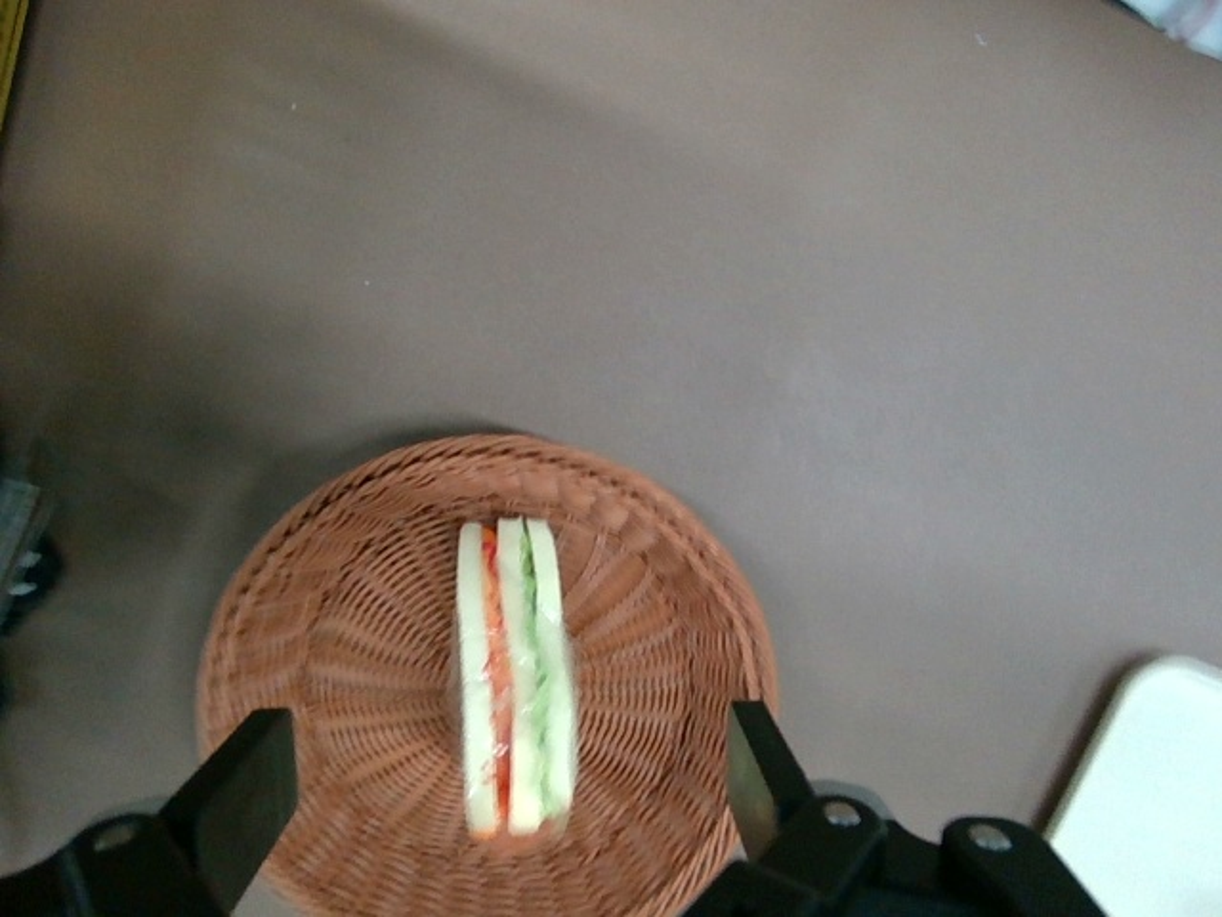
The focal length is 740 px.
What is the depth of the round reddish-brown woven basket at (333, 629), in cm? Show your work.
Physical size ≈ 28.9 cm
Edges: (201, 676), (774, 676)
Size in the image = 774 - 201 = 573 px
Distance from the camera = focal length · physical size / size in the image = 740 · 28.9 / 573 = 37.3 cm
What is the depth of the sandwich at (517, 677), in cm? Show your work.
Physical size ≈ 14.7 cm
Edges: (511, 518), (523, 835)
Size in the image = √((523 - 511)² + (835 - 518)²) = 317 px
Distance from the camera = focal length · physical size / size in the image = 740 · 14.7 / 317 = 34.3 cm
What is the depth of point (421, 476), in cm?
35.8
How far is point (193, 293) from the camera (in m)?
0.387
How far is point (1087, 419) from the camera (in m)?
0.428
